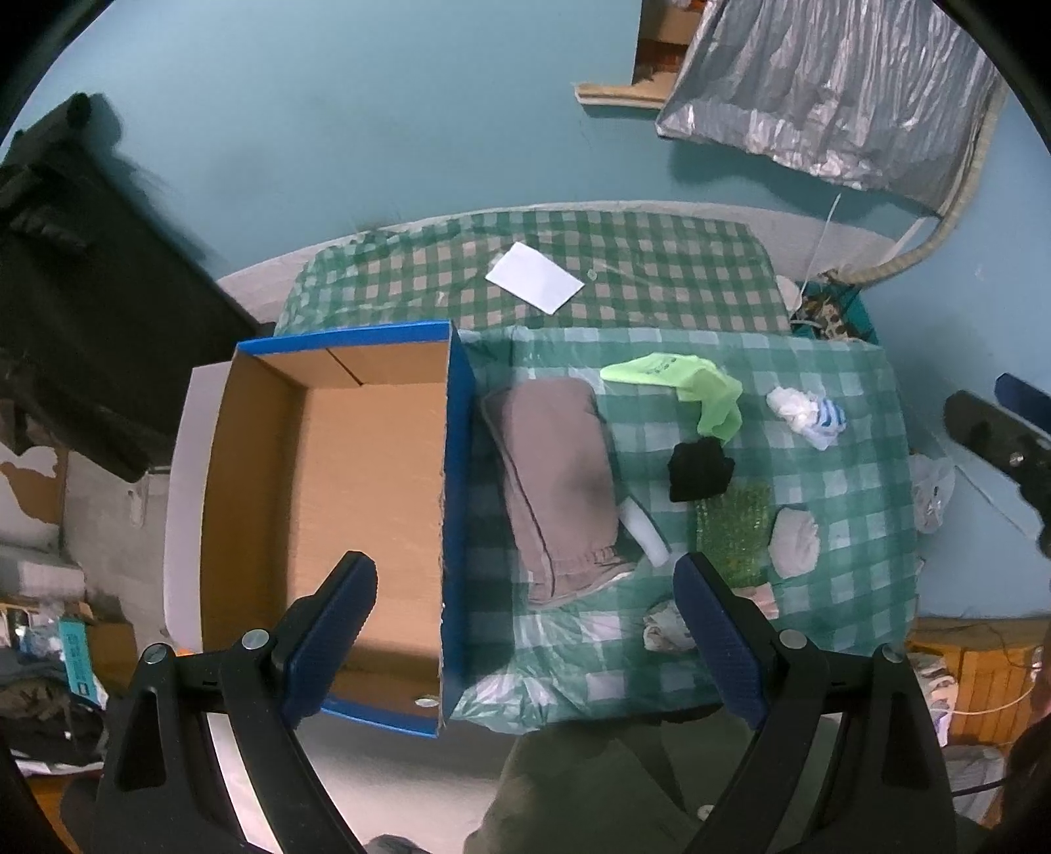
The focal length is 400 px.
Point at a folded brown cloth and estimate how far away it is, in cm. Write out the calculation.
Pixel: (559, 473)
Opposite edges: (504, 500), (612, 474)
Size in pixels = sqrt((612 - 504)^2 + (500 - 474)^2) = 111 px
True size: about 9.1 cm
Distance from the camera = focal length * true size / size in pixels = 400 * 9.1 / 111 = 32.8 cm
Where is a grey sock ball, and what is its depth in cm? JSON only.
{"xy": [795, 542], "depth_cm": 29.9}
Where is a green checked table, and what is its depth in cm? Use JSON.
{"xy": [854, 526], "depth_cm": 32.4}
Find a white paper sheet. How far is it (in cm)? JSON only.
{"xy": [536, 278], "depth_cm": 78.7}
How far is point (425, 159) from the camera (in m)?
0.64
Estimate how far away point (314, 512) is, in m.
0.36
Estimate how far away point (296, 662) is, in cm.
6.4
